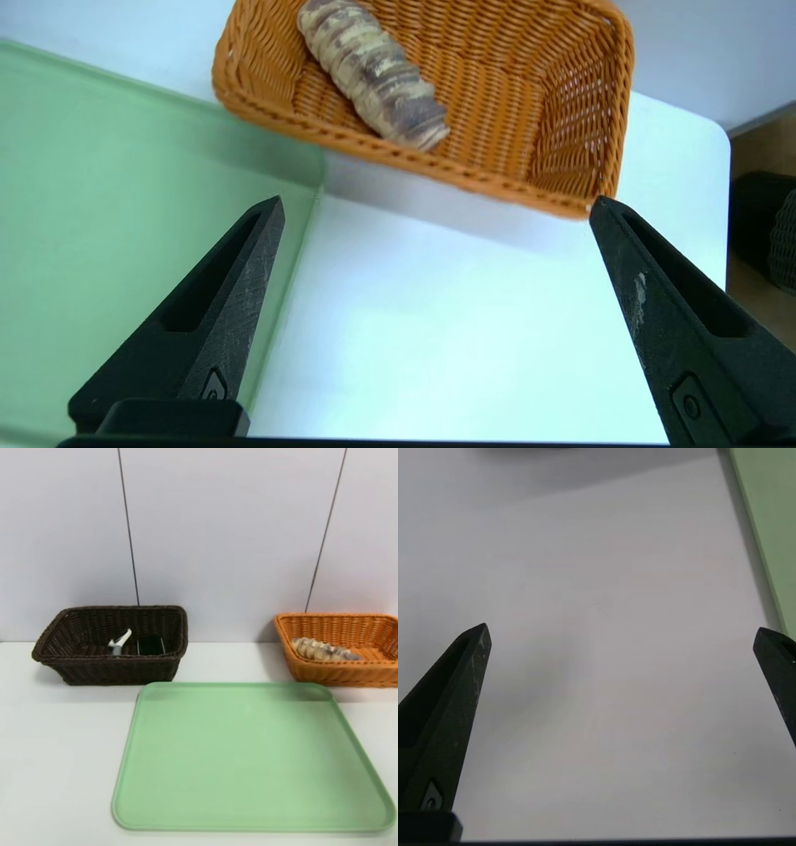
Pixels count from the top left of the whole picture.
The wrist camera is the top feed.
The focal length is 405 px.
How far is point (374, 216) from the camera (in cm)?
34.9
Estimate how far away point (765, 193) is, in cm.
118.2
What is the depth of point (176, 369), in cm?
6.4
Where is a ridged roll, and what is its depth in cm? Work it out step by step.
Position in the image: (379, 75)
Edges: (343, 95), (402, 49)
Span in the image = sqrt((402 - 343)^2 + (95 - 49)^2) = 75 px
Actual span: about 6.0 cm
Distance = focal length * actual span / span in the image = 405 * 6.0 / 75 = 32.4 cm
